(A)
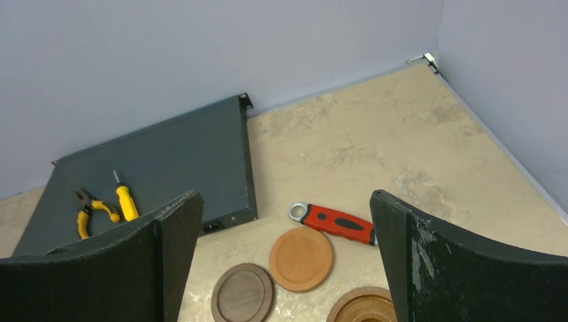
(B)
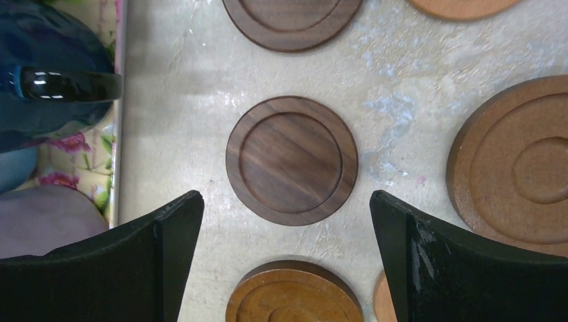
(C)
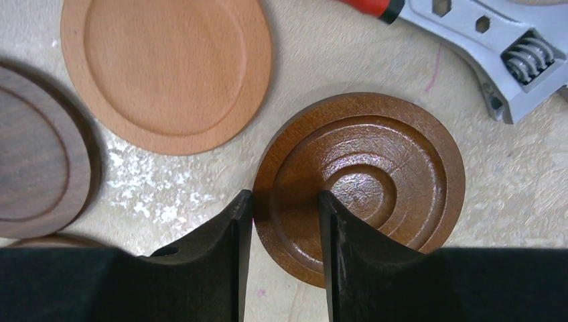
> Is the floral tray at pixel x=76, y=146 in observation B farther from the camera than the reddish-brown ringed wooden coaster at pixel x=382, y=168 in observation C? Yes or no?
yes
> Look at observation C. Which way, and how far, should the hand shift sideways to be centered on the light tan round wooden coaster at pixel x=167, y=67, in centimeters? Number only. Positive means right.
-5.2
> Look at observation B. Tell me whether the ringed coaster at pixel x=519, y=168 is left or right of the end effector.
right
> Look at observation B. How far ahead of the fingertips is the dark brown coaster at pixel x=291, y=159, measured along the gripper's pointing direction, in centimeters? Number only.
4.3
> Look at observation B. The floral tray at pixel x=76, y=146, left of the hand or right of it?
left
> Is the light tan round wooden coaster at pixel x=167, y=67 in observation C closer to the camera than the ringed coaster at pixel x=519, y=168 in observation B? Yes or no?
yes
